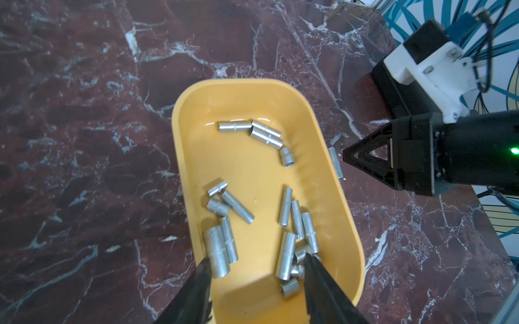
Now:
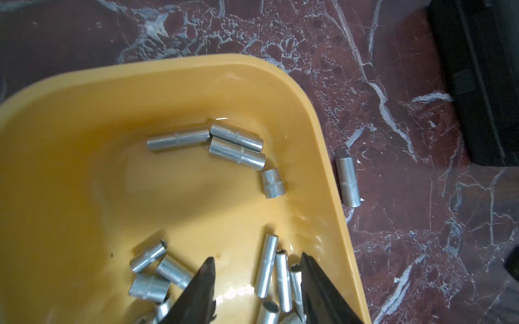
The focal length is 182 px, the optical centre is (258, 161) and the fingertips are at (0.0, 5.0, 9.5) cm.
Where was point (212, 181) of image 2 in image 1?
[251, 152]
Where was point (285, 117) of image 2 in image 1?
[296, 118]
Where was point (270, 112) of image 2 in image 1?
[286, 116]
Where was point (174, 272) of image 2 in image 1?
[231, 199]
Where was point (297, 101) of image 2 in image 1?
[305, 109]
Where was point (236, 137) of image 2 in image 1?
[266, 129]
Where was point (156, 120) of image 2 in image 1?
[223, 114]
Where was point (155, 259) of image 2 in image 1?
[221, 190]
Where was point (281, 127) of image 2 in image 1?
[293, 124]
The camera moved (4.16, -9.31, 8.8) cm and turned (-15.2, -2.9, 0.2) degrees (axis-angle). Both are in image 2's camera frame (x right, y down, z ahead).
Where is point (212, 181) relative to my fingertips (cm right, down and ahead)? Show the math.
Same point in image 1: (251, 152)
Lens distortion: small
With the camera's turn undone = (251, 152) rotated by (15.2, 2.9, -0.2) degrees = (260, 102)
Shift in y = 102 - 181 = -79 px
Pixels from centre = 102 - 161 = -59 px
Depth = (focal length * move down - pixels from centre * move ahead) / shift = (182 * (-9.31) - (-59) * 8.8) / (-79) = (-1694.42 - (-519.2)) / (-79) = -1175.22 / (-79) = 14.9 cm
Right of the camera = (x - centre x) * depth / focal length = (212 - 258) * 14.9 / 182 = -3.8 cm
Down from the camera = (y - centre y) * depth / focal length = (181 - 161) * 14.9 / 182 = 1.6 cm
From the fingertips = (right, down, depth) - fingertips = (-3.8, 1.6, 14.9) - (0.0, 5.0, 9.5) = (-3.8, -3.4, 5.4) cm
Between the fingers? no
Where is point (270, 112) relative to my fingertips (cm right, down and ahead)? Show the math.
Same point in image 1: (286, 116)
Lens distortion: small
With the camera's turn undone = (286, 116) rotated by (15.2, 2.9, -0.2) degrees = (299, 59)
Shift in y = 59 - 112 = -53 px
Pixels from centre = 59 - 161 = -102 px
Depth = (focal length * move down - pixels from centre * move ahead) / shift = (182 * (-9.31) - (-102) * 8.8) / (-53) = (-1694.42 - (-897.6)) / (-53) = -796.82 / (-53) = 15.0 cm
Right of the camera ≈ 0.9 cm
Down from the camera ≈ -3.8 cm
From the fingertips = (right, down, depth) - fingertips = (0.9, -3.8, 15.0) - (0.0, 5.0, 9.5) = (0.9, -8.8, 5.5) cm
Between the fingers? no
